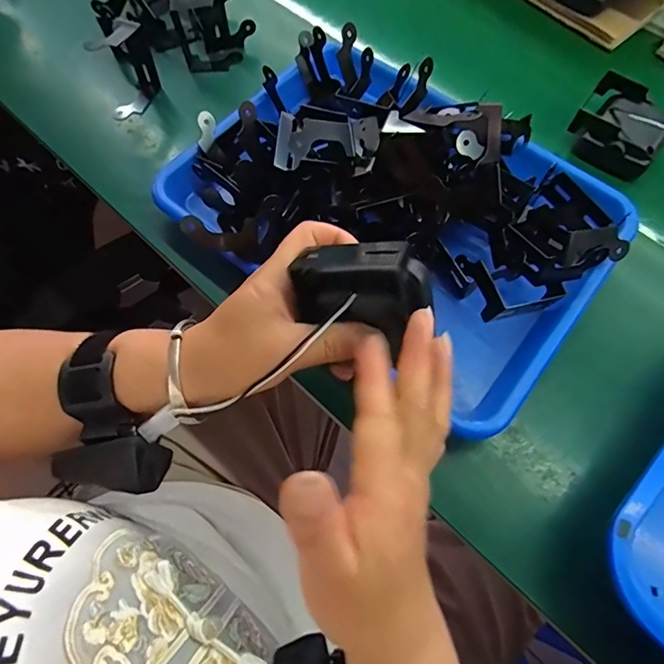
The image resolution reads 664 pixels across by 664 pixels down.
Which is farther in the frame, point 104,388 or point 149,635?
point 104,388

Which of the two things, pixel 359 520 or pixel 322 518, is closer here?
pixel 322 518

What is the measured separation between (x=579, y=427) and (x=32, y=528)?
345 millimetres

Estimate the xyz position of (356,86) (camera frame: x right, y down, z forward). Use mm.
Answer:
(21, -213, 395)

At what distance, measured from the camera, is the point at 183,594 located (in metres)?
0.243

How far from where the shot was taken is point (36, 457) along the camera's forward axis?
29.7cm

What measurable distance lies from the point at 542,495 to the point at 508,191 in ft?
0.756

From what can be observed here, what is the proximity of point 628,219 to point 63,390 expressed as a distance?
0.420 m

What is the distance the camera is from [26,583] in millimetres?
195

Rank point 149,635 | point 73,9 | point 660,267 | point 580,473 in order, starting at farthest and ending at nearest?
1. point 73,9
2. point 660,267
3. point 580,473
4. point 149,635

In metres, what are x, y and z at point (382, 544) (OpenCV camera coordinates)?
(0.021, 0.088, 0.189)

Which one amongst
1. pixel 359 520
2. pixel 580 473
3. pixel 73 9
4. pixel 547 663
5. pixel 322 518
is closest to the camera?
pixel 322 518

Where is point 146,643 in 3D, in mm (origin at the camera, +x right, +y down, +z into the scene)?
(-86, 144, 210)

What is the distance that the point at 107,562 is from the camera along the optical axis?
223 millimetres

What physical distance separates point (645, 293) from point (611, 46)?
28.6 centimetres

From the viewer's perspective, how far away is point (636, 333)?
377 mm

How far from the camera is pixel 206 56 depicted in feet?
1.548

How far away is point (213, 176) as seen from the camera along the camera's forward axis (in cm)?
39.0

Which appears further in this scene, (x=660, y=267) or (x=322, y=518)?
(x=660, y=267)

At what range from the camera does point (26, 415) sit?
0.286 metres

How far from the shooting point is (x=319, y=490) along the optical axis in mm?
163

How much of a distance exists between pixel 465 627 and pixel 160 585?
36.3 centimetres

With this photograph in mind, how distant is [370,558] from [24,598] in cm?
14.5
